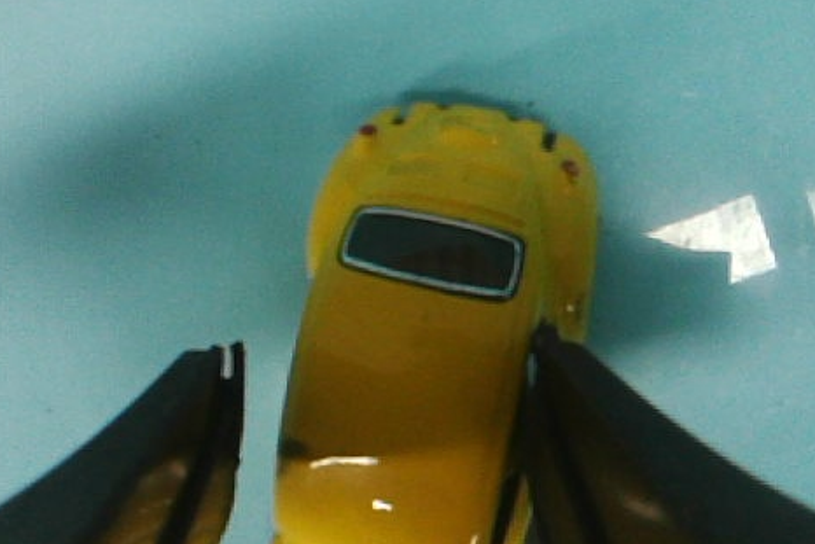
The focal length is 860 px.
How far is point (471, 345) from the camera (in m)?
0.12
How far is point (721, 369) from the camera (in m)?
0.16
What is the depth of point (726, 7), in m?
0.15
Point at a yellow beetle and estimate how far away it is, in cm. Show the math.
Location: (452, 237)
Edges: (291, 369), (518, 401)
Size in pixels = √((518 − 291)² + (401 − 369)²) = 229 px
Physical size ≈ 3.3 cm
Distance = focal length × physical size / size in pixels = 860 × 3.3 / 229 = 12.4 cm
